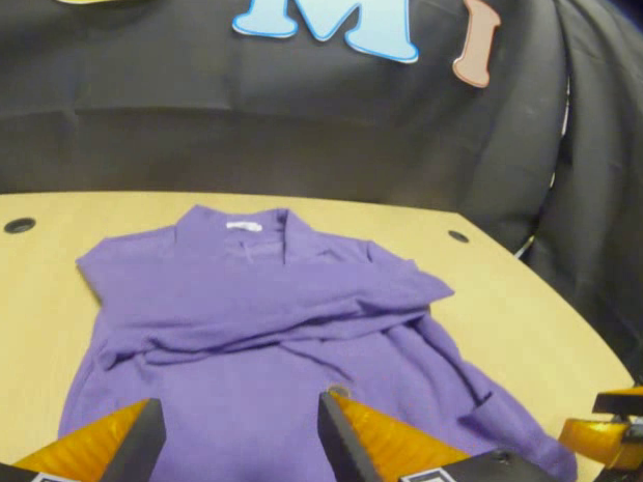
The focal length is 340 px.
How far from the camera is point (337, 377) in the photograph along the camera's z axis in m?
0.277

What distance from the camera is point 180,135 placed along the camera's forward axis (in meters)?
0.576

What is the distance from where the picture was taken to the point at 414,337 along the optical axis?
343 millimetres

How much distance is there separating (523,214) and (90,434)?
1106mm

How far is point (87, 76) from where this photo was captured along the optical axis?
445 millimetres

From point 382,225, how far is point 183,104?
481 millimetres

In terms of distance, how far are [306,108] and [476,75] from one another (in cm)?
47.9

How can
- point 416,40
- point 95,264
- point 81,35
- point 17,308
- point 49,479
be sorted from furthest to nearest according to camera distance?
1. point 416,40
2. point 81,35
3. point 95,264
4. point 17,308
5. point 49,479

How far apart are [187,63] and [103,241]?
40.9 centimetres

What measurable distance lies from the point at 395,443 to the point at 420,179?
2.616ft

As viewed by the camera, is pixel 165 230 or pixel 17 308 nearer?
pixel 17 308

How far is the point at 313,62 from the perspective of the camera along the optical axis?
0.577 metres

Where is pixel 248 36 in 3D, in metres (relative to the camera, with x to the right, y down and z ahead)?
(-0.108, -0.447, 0.513)

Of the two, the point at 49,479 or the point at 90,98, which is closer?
the point at 49,479

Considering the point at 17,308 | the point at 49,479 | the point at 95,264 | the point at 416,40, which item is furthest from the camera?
the point at 416,40

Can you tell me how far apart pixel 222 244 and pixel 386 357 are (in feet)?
1.012

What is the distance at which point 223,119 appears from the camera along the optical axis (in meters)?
0.587

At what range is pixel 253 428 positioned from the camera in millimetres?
208

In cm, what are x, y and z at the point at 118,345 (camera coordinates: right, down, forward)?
(-16.7, 10.1, 22.8)

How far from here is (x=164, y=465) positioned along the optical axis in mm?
157

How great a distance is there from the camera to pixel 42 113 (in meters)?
0.440

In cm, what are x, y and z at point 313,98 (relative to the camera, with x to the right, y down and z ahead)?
(-0.1, -32.6, 62.0)

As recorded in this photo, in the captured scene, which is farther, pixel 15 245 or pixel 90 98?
pixel 90 98
